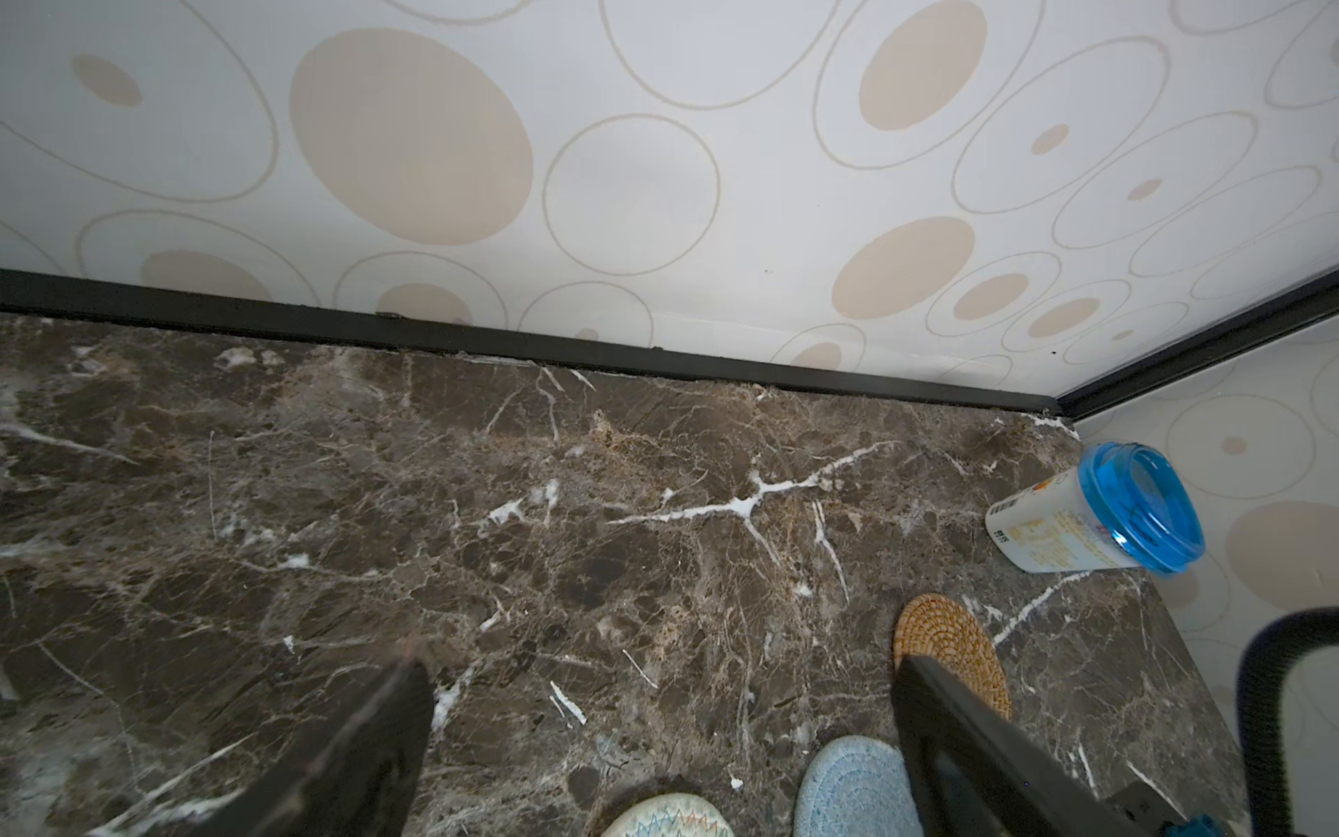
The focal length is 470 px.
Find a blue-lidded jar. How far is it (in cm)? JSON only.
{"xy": [1109, 515], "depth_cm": 33.7}
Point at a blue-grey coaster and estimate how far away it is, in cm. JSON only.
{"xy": [853, 800], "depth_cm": 27.3}
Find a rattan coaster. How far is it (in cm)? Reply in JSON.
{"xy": [941, 632], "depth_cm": 35.2}
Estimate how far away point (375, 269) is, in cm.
28.2
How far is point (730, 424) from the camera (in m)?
0.361
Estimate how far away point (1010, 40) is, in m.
0.226
